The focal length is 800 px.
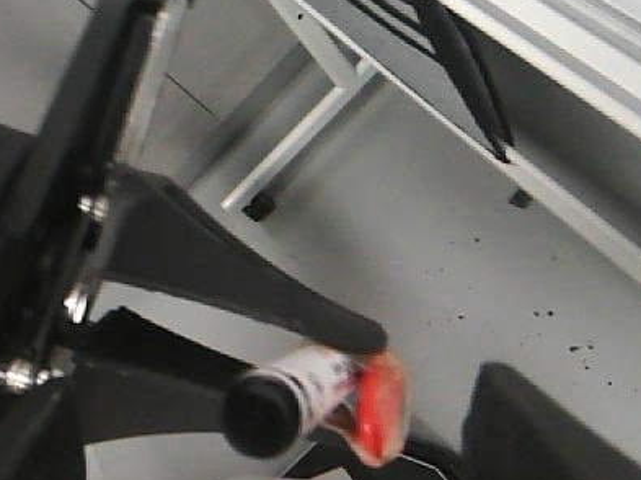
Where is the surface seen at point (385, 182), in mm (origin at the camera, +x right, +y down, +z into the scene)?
(106, -94, 1300)

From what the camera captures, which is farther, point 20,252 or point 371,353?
point 371,353

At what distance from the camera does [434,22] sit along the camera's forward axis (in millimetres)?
541

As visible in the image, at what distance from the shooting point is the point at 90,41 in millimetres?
178

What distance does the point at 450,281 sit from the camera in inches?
47.48

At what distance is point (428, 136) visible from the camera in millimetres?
1294

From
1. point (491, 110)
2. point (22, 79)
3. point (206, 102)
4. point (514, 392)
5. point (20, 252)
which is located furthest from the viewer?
point (206, 102)

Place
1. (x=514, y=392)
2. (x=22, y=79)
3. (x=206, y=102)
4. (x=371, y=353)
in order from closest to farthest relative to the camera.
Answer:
(x=514, y=392) < (x=371, y=353) < (x=22, y=79) < (x=206, y=102)

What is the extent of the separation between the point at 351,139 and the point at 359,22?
654mm

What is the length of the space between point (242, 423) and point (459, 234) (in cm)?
110.3

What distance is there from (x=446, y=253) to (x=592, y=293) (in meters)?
0.215

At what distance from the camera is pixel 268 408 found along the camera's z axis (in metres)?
0.144

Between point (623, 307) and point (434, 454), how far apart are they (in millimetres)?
320

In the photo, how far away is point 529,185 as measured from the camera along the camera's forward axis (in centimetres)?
73.8

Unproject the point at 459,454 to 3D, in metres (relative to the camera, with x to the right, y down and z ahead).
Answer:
(0.189, 0.293, 1.119)

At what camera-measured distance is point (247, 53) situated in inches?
49.62

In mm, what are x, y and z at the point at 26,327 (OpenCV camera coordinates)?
(-66, 19, 176)

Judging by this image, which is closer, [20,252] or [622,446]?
[20,252]

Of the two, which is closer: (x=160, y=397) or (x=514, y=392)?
(x=514, y=392)

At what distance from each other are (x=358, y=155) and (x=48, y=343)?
1177 millimetres

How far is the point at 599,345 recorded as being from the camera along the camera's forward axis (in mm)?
1094

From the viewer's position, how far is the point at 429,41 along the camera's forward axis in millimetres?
565

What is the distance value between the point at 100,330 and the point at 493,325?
1.026 m
